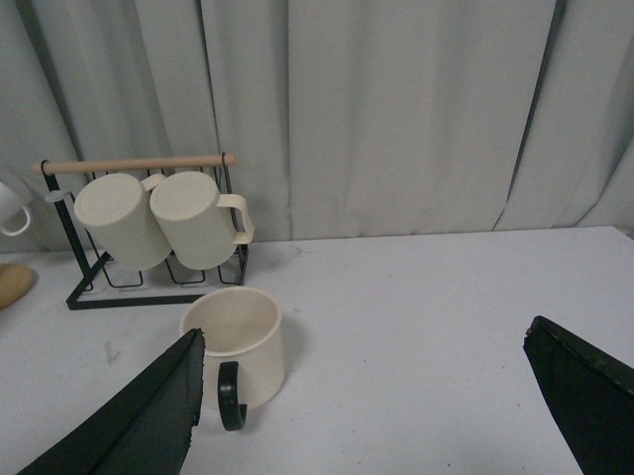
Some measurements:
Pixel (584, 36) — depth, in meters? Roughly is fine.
0.46 m
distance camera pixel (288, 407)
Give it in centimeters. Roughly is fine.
38 cm
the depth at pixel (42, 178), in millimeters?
546 mm
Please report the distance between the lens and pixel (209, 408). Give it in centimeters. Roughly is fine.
38 cm
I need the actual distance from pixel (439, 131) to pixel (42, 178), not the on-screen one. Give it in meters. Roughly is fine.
0.55 m
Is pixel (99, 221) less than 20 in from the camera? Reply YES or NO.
YES
